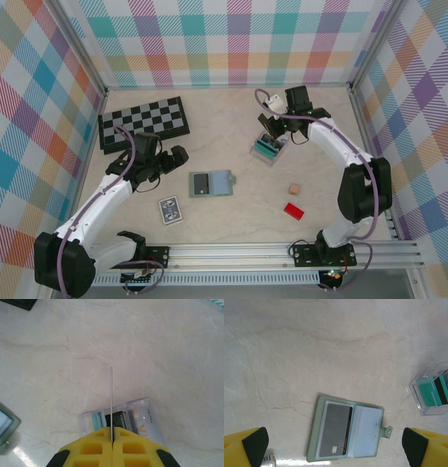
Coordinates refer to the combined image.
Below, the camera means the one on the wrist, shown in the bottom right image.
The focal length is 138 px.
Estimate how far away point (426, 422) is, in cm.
38.7
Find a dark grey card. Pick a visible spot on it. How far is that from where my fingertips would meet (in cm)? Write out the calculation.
Where the fingertips would meet: pixel (335, 435), depth ≈ 9.3 cm
Dark grey card: pixel (335, 430), depth ≈ 23.2 cm
Ahead = object depth − fingertip depth = 23.2 − 9.3 = 13.9 cm
Right of the fingertips ≈ 0.2 cm
Down from the fingertips ≈ 4.4 cm
Straight-line distance = √(ahead² + right² + down²) = √(13.9² + 0.2² + 4.4²) = 14.6 cm
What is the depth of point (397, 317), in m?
0.321
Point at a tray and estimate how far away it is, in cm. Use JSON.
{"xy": [420, 388], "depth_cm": 35.6}
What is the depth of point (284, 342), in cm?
20.0
